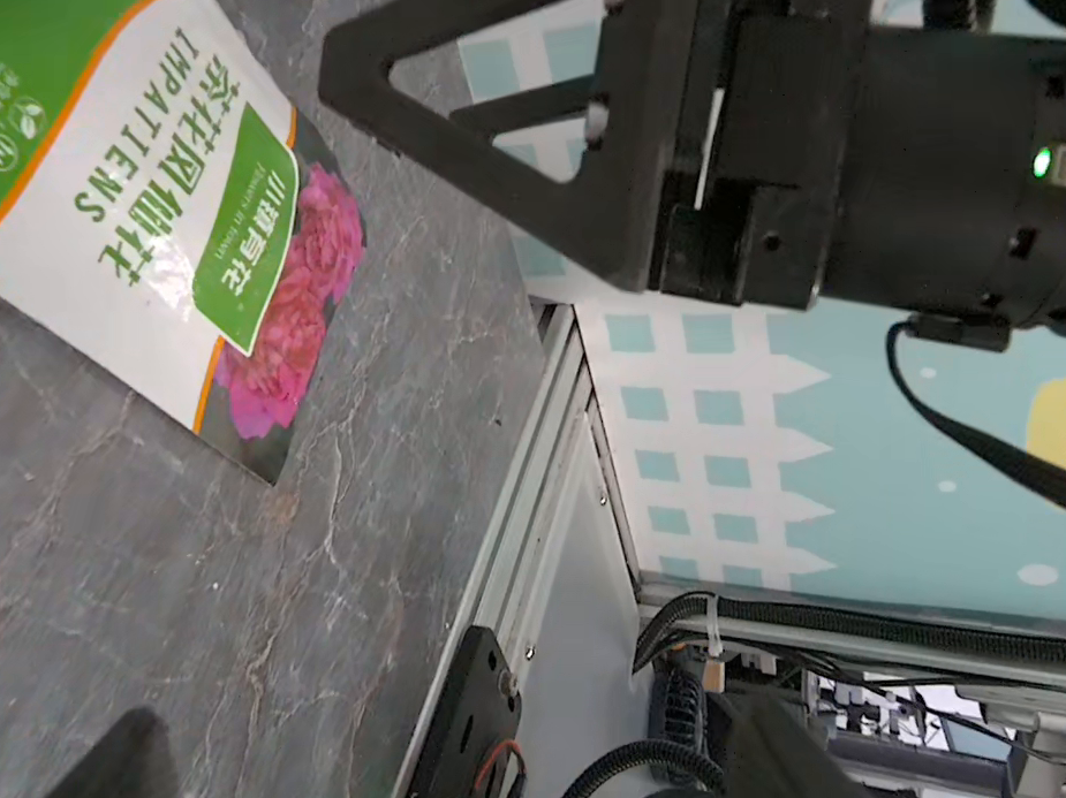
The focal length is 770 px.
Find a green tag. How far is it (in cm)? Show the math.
Location: (248, 241)
Endpoints: (221, 332), (276, 138)
Apparent span = sqrt((276 - 221)**2 + (332 - 138)**2) = 202 px
Real span ~ 6.1 cm
Distance from the camera = focal length * real span / apparent span = 770 * 6.1 / 202 = 23.3 cm
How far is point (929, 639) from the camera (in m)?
0.569
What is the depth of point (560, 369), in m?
0.507
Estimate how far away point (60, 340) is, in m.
0.182
